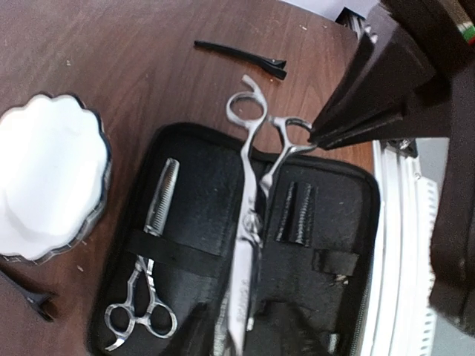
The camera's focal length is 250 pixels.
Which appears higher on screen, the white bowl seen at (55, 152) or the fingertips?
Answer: the white bowl seen at (55, 152)
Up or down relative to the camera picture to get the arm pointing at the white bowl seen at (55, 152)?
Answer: up
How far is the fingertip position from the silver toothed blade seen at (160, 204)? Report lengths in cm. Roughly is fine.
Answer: 12 centimeters
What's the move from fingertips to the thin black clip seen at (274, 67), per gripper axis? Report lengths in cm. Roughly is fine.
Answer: right by 3 centimeters, then up by 10 centimeters, then forward by 24 centimeters
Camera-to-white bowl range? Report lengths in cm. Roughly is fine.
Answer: 15 centimeters
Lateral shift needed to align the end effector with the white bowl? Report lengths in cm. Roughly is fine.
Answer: left by 14 centimeters
